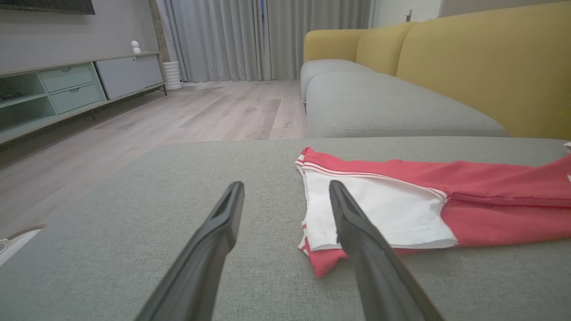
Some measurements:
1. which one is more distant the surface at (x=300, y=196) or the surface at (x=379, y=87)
surface at (x=379, y=87)
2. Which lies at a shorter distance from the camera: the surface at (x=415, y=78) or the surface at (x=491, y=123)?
surface at (x=491, y=123)
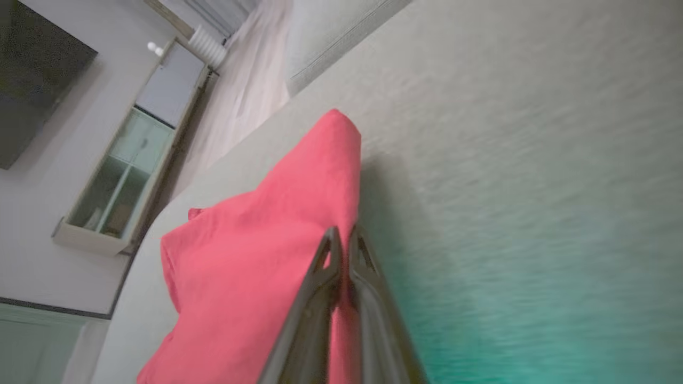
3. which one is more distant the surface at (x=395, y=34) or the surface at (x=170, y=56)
surface at (x=170, y=56)
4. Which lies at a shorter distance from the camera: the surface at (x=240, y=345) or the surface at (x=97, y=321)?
surface at (x=240, y=345)
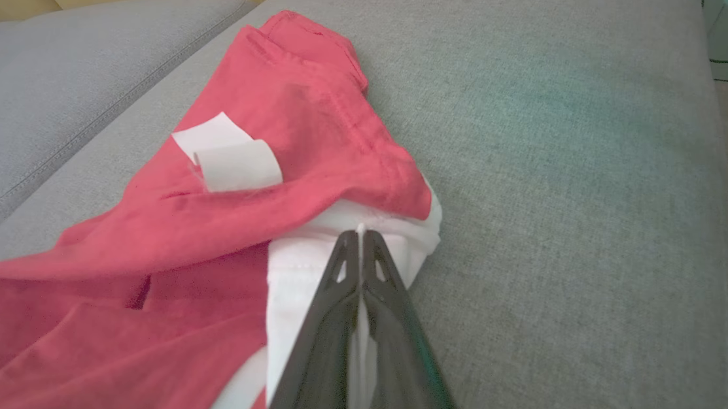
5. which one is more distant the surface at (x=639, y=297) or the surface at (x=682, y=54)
surface at (x=682, y=54)
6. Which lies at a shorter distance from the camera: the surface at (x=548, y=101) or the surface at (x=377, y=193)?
surface at (x=377, y=193)
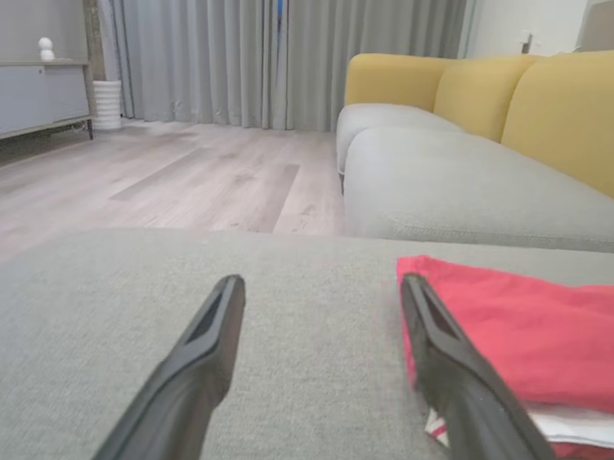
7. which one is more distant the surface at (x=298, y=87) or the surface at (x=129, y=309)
surface at (x=298, y=87)
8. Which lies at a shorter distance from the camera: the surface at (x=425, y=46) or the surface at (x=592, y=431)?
surface at (x=592, y=431)
